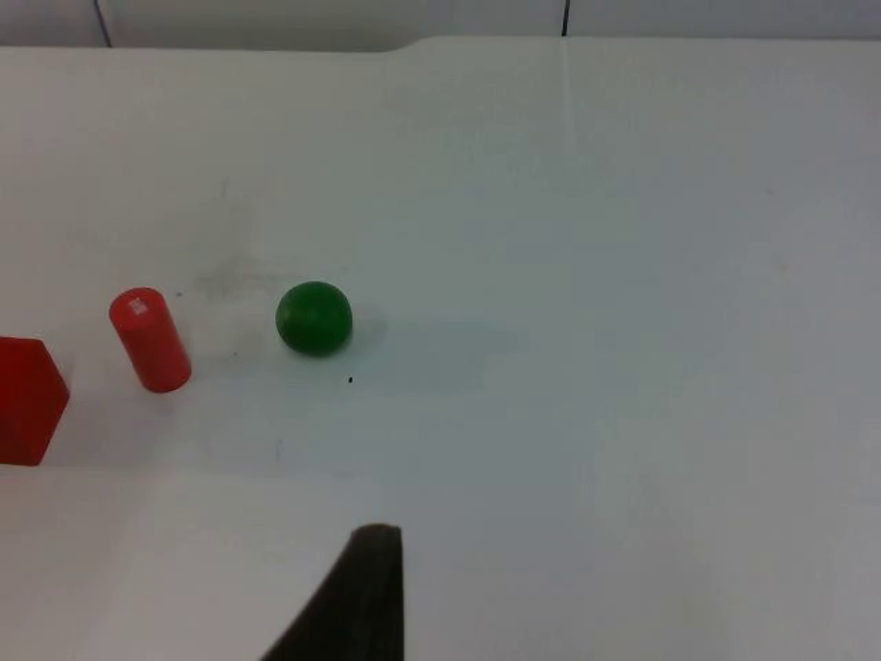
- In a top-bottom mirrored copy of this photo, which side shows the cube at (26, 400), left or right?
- Left
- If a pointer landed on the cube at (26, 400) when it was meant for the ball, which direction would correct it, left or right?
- Right
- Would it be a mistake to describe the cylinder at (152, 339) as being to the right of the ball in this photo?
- Yes
